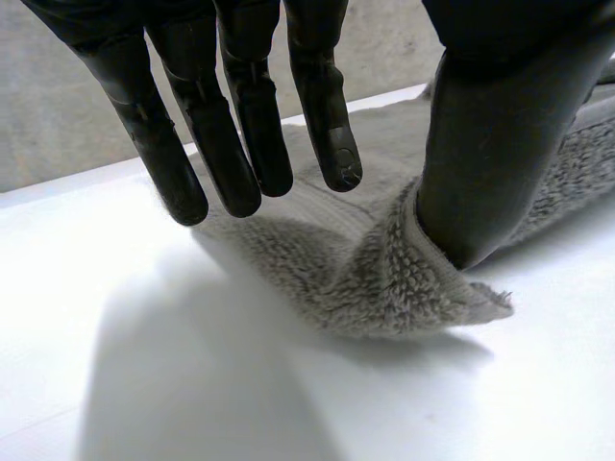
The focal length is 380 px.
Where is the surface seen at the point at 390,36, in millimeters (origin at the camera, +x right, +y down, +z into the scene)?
(154, -370, 701)

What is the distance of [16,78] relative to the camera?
1.678ft

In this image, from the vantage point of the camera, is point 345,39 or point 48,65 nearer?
point 48,65

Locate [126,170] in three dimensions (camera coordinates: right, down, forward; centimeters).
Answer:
(-26.5, -9.2, 54.6)

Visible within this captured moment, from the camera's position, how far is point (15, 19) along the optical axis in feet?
1.606

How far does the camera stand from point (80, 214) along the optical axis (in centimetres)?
42.7

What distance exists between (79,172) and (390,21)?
23.51 inches

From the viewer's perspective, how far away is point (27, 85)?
519 millimetres

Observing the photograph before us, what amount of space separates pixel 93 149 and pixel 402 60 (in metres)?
0.572

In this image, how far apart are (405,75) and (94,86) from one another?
54.7 cm

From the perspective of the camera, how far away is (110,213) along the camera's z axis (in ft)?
1.364

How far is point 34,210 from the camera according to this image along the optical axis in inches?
17.82

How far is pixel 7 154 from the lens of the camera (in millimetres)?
537

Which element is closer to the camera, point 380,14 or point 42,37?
point 42,37

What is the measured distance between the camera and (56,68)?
525 mm

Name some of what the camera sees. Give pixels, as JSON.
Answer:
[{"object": "towel", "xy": [384, 279]}]

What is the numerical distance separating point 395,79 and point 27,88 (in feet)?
1.997
